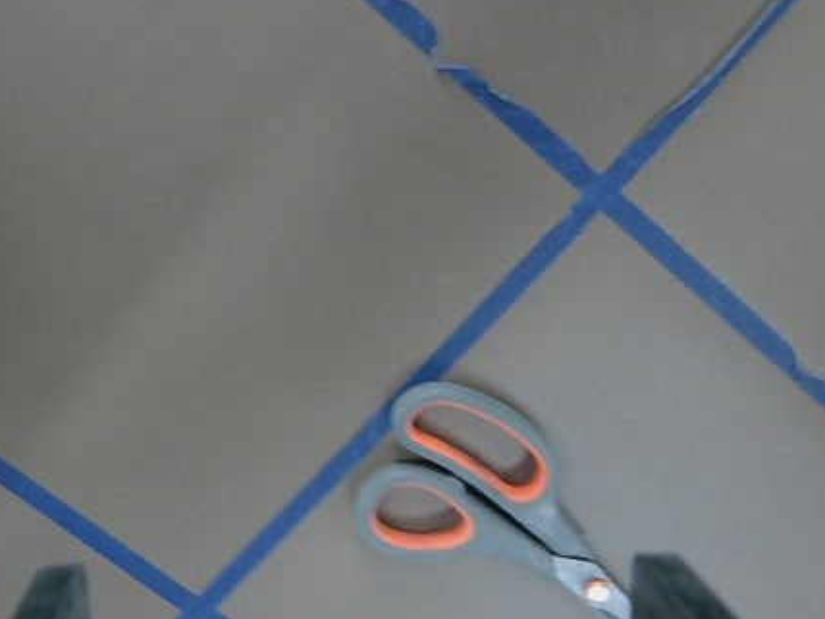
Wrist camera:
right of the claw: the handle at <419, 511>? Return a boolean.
true
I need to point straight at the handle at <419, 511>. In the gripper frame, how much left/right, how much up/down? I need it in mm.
41 mm to the right, then 67 mm down
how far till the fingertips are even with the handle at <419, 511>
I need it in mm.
~202 mm
